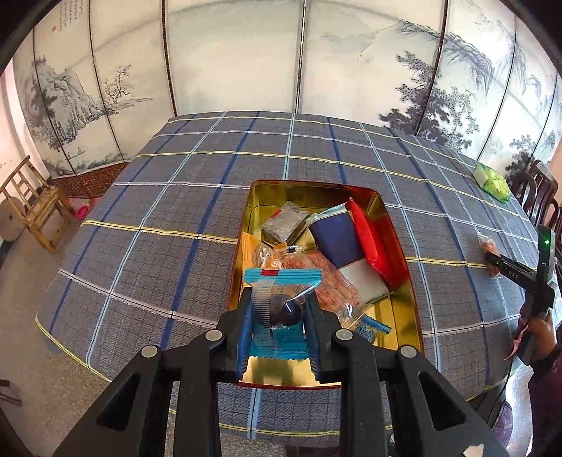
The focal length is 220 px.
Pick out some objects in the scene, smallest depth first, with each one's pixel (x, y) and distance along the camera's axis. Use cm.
- clear plastic food packet: [279, 297], 10.7 cm
- clear plastic food packet: [334, 293], 19.0 cm
- gold metal tray: [398, 310], 20.8 cm
- red packet: [379, 243], 24.4 cm

